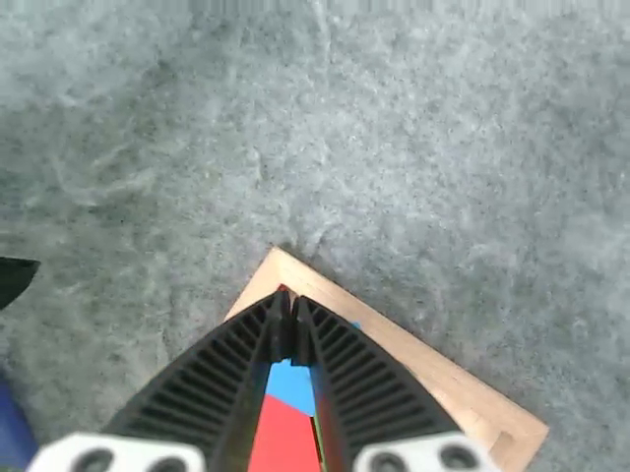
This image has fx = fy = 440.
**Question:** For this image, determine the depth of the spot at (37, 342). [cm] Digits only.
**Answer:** 16.3

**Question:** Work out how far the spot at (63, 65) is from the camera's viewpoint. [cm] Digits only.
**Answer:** 16.3

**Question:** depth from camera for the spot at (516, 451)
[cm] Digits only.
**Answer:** 16.3

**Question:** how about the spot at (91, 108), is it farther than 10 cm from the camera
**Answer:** Yep.

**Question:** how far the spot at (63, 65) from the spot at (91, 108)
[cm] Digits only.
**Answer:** 1.9

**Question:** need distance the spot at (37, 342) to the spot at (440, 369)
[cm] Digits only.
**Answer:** 14.7

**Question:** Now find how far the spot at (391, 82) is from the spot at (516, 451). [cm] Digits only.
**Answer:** 14.5

